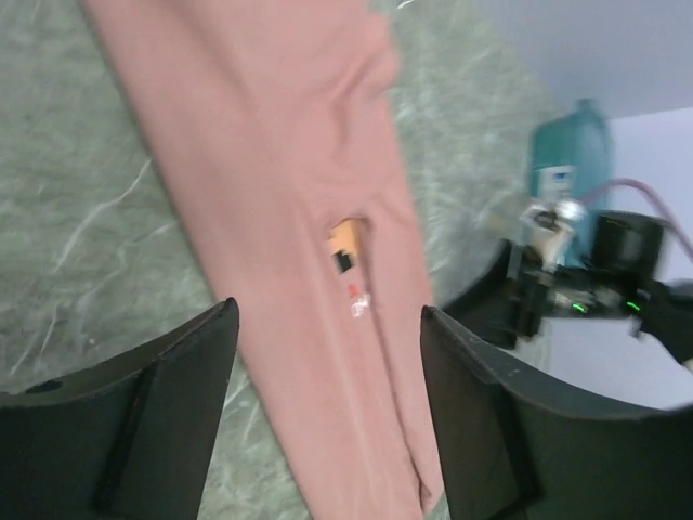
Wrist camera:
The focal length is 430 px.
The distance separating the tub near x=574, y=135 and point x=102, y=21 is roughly 66.4 cm.
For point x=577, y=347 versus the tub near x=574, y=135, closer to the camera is the tub near x=574, y=135.
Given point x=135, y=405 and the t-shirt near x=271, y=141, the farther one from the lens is the t-shirt near x=271, y=141.
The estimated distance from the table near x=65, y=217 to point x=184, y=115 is 9.7 cm.
